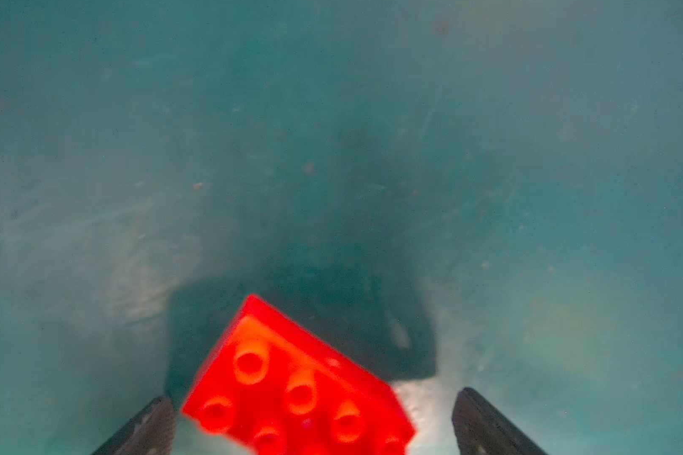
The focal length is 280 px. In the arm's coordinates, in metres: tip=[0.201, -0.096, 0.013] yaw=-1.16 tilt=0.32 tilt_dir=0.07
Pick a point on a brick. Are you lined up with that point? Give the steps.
Brick: pixel (294, 395)
Where the gripper would land: (308, 394)
Offset right in the picture ~ -0.005 m
Offset up in the picture ~ 0.009 m
Picture right, in the arm's axes = (cos(yaw), sin(yaw)) = (cos(-1.16), sin(-1.16)) = (0.399, -0.917)
Picture up, in the arm's axes = (-sin(yaw), cos(yaw)) = (0.917, 0.399)
Move = offset right * picture right + offset up * picture up = -0.005 * (0.399, -0.917) + 0.009 * (0.917, 0.399) = (0.006, 0.008) m
Goal = tip + move = (0.201, -0.096) + (0.006, 0.008) = (0.207, -0.088) m
Distance to move = sqrt(0.006**2 + 0.008**2) = 0.010 m
Lined up (within 0.02 m)? 0.010 < 0.02, so yes
